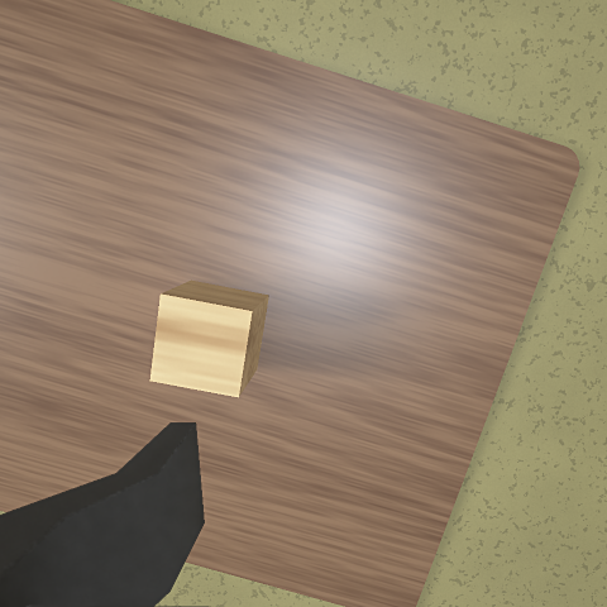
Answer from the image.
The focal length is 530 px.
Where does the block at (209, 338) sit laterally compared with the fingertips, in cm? left: 7.3 centimeters
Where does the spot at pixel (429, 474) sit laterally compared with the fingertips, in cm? right: 1.7 centimeters
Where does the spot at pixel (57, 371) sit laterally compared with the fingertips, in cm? left: 15.6 centimeters
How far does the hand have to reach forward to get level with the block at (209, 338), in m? around 0.098 meters
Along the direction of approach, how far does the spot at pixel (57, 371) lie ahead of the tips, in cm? around 13.2 centimeters
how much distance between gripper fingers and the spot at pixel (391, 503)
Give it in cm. around 16.1 centimeters
